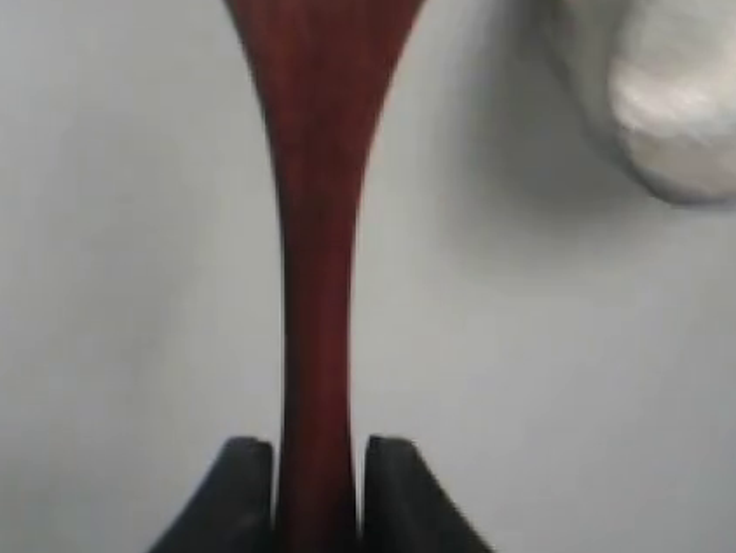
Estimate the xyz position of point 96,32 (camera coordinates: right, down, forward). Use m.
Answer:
(-0.065, -0.059, 0.205)

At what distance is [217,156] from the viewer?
245mm

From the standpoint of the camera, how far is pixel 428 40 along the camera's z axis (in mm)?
253

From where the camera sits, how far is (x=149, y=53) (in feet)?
0.70

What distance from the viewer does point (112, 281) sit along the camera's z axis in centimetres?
25.6

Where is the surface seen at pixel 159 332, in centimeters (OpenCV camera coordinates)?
(-6.8, 1.8, 27.7)

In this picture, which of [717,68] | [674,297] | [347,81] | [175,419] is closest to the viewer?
[347,81]

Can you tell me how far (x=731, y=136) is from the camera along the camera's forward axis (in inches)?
10.41

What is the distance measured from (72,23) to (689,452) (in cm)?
46.0

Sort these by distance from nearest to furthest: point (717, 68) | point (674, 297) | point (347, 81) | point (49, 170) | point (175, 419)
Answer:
point (347, 81) → point (49, 170) → point (717, 68) → point (175, 419) → point (674, 297)

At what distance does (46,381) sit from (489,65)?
0.17 metres

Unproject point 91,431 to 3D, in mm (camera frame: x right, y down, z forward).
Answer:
(-93, 52, 287)

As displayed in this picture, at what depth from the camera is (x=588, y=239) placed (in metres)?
0.35

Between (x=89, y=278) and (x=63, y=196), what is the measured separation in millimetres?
31

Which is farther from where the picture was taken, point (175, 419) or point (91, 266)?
point (175, 419)

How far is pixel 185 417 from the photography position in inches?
12.13

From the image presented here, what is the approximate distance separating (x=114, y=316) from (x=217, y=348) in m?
0.04

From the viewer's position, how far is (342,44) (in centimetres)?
8.3

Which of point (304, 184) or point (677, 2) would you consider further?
point (677, 2)

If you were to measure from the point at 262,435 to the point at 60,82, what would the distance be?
0.559ft

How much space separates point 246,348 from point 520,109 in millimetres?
124

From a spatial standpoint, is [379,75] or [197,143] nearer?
[379,75]

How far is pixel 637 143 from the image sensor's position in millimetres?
251
